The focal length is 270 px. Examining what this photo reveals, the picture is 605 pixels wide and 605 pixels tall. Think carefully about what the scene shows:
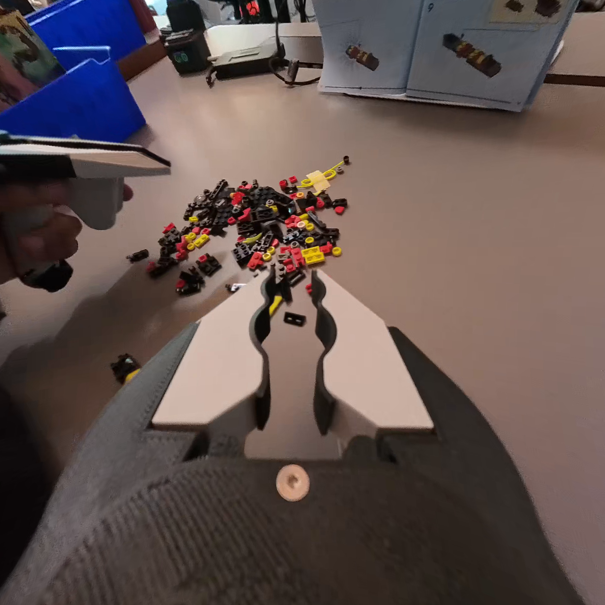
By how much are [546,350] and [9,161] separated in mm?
350

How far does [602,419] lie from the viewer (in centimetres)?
15.1

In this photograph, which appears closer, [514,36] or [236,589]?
[236,589]

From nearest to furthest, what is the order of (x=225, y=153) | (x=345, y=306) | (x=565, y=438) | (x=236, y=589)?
1. (x=236, y=589)
2. (x=345, y=306)
3. (x=565, y=438)
4. (x=225, y=153)

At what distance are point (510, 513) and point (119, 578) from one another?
0.214ft

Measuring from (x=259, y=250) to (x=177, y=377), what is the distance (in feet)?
0.649

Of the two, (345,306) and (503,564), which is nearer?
(503,564)

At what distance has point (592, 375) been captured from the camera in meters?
0.161

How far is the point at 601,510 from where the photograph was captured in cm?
13.4

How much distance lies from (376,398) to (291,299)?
159 mm

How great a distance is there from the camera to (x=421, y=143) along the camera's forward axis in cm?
29.2

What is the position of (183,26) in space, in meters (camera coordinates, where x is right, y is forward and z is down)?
(-0.242, 0.523, -0.556)

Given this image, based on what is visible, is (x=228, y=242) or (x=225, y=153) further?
(x=225, y=153)

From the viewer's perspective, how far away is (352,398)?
0.232 ft

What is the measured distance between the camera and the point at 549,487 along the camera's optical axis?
142mm

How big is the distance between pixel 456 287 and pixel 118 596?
222 millimetres

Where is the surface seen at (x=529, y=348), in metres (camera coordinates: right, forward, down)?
(0.140, 0.174, 0.028)

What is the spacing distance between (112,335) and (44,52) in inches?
20.24

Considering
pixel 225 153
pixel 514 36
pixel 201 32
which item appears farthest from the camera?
pixel 201 32

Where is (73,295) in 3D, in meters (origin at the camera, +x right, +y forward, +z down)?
(-0.246, 0.283, -0.008)

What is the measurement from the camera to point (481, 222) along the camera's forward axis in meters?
0.227

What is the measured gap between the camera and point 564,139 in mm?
254

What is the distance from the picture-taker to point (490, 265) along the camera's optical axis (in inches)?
8.15
